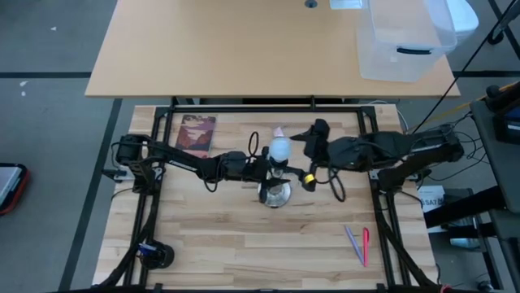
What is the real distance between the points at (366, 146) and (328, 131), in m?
0.179
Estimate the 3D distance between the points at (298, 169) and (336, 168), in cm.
9.2
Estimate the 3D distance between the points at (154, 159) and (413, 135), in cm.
64.7
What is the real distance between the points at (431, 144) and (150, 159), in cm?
69.3
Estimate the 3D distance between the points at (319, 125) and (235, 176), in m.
0.317
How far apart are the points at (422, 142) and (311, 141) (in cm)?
25.2
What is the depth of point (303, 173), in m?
0.628
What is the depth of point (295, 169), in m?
0.661
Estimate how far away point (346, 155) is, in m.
0.525
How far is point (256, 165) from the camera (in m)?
0.791
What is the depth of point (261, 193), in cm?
79.8
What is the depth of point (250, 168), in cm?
82.4
